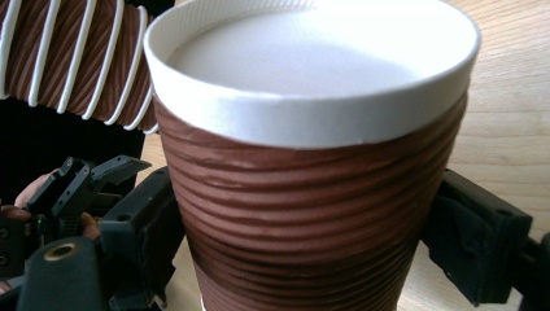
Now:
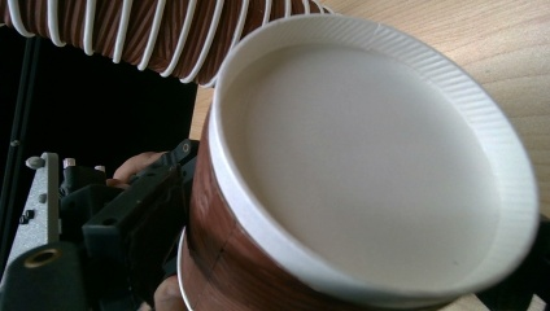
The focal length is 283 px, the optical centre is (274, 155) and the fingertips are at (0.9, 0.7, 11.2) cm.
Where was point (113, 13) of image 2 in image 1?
[59, 76]
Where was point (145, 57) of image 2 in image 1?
[90, 109]
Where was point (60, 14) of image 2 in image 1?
[7, 75]
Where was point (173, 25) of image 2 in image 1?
[115, 86]
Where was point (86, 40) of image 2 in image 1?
[31, 95]
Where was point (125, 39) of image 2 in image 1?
[70, 96]
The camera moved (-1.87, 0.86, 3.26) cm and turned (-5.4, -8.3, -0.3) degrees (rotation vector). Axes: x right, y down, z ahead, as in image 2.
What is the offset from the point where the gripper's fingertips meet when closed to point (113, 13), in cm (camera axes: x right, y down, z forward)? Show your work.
Same point in image 1: (59, 76)
Lens distortion: small
With the camera's turn undone = (59, 76) rotated by (5.4, 8.3, 0.3) degrees = (113, 54)
Disparity in y = 54 - 13 = 41 px
Pixels from centre = 54 - 155 = -101 px
Depth = (focal length * move down - pixels from centre * move ahead) / disparity = (283 * 0.86 - (-101) * 3.26) / 41 = (243.38 - (-329.26)) / 41 = 572.64 / 41 = 14.0 cm
Right of the camera ~ -8.1 cm
Down from the camera ~ -7.1 cm
Offset = (right, down, depth) - fingertips = (-8.1, -7.1, 14.0) - (0.9, 0.7, 11.2) = (-9.0, -7.8, 2.8) cm
Is that point where the fingertips would close? no
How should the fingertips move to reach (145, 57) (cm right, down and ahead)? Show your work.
Same point in image 1: (90, 109)
Lens distortion: small
With the camera's turn undone = (90, 109) rotated by (5.4, 8.3, 0.3) degrees = (141, 85)
Disparity in y = 85 - 57 = 28 px
Pixels from centre = 85 - 155 = -70 px
Depth = (focal length * move down - pixels from centre * move ahead) / disparity = (283 * 0.86 - (-70) * 3.26) / 28 = (243.38 - (-228.2)) / 28 = 471.58 / 28 = 16.8 cm
Right of the camera = (x - centre x) * depth / focal length = (145 - 274) * 16.8 / 283 = -7.7 cm
Down from the camera = (y - centre y) * depth / focal length = (57 - 155) * 16.8 / 283 = -5.8 cm
Offset = (right, down, depth) - fingertips = (-7.7, -5.8, 16.8) - (0.9, 0.7, 11.2) = (-8.6, -6.5, 5.6) cm
Is that point where the fingertips would close? no
